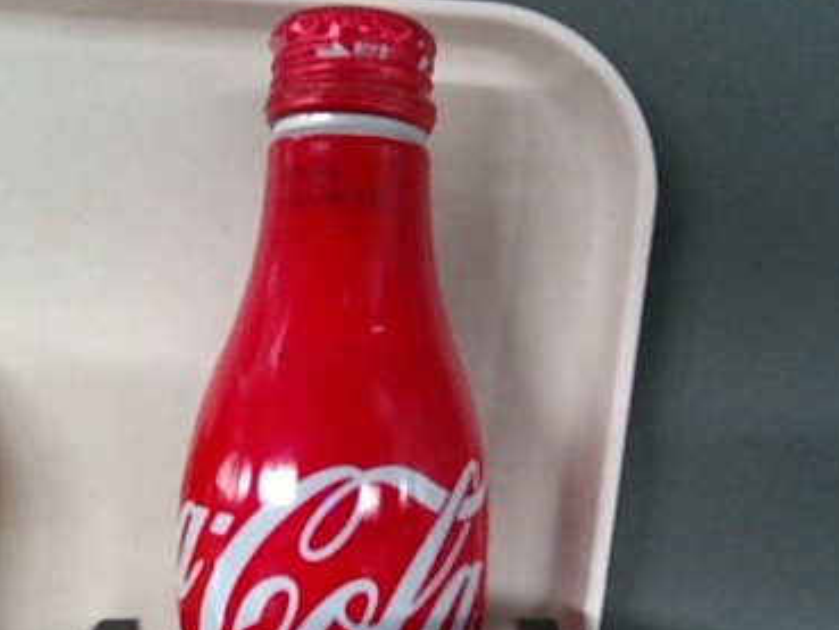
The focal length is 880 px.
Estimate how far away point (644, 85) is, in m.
0.175
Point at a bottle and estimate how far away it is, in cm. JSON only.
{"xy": [333, 512], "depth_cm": 13.1}
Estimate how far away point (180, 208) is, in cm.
18.6
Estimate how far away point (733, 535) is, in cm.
17.3
